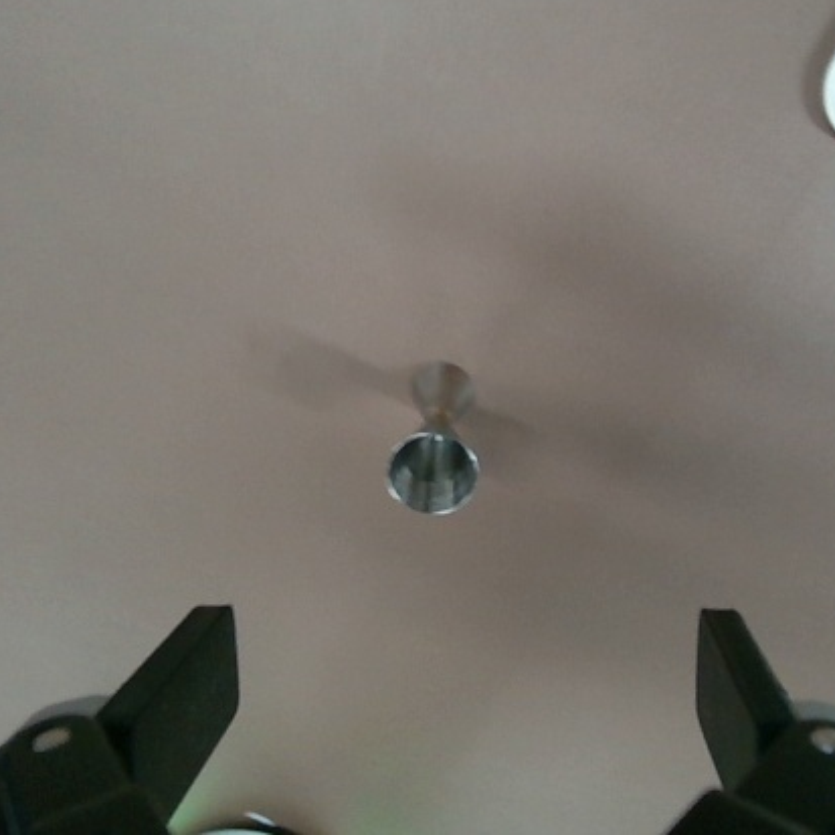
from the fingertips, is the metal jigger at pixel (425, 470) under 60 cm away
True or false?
true

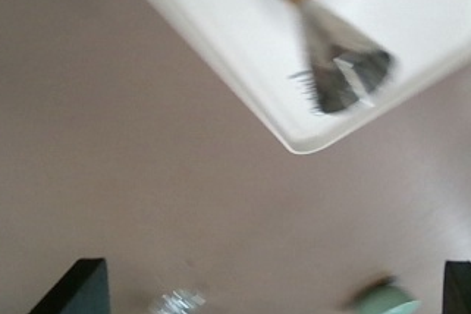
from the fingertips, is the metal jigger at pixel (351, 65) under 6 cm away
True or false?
false

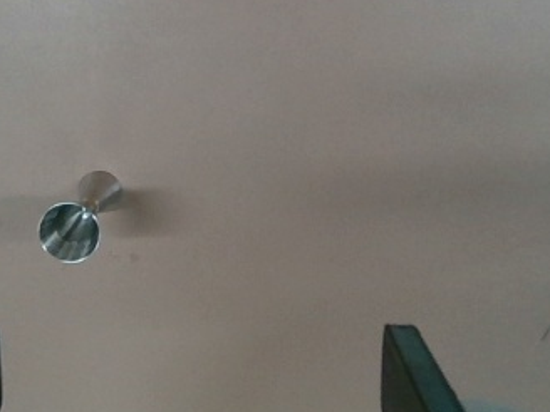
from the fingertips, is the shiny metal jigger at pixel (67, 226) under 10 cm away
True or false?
false

